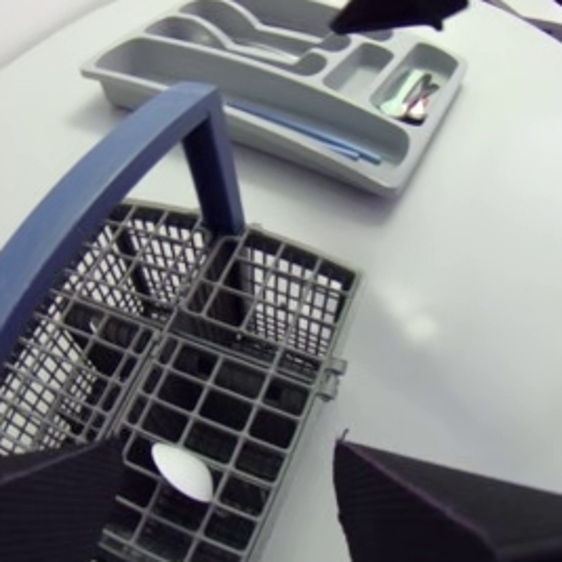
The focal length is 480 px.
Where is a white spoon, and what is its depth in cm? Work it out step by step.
Pixel: (182, 472)
Endpoints: (151, 455), (214, 486)
Span in pixels = sqrt((214 - 151)**2 + (486 - 455)**2) = 70 px
Real span ~ 2.4 cm
Depth = focal length * real span / span in pixels = 480 * 2.4 / 70 = 16.5 cm
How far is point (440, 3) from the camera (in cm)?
19.1
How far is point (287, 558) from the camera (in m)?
0.266
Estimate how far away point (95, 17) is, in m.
0.627
